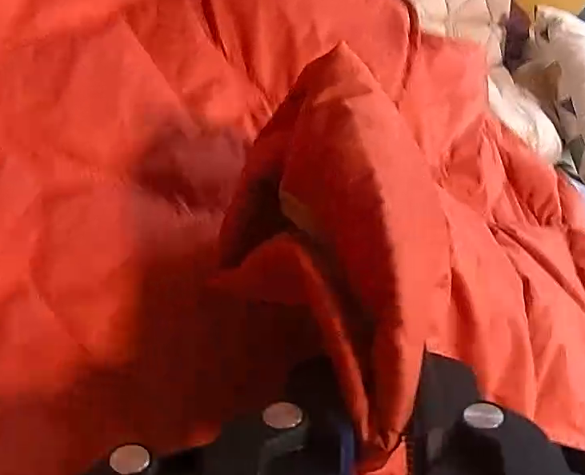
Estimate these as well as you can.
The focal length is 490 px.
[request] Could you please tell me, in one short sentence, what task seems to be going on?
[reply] The gripper seems to be picking up or moving a piece of soft fabric.
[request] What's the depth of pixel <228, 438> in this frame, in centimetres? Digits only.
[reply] 7.8
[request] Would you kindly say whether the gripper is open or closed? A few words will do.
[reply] Closed on the fabric
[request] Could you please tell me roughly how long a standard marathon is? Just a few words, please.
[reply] About 42 kilometres
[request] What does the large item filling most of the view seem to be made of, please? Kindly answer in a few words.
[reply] Soft, padded fabric
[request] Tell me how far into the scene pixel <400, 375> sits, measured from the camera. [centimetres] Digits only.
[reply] 8.8
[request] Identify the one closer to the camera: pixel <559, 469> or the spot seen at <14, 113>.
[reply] pixel <559, 469>
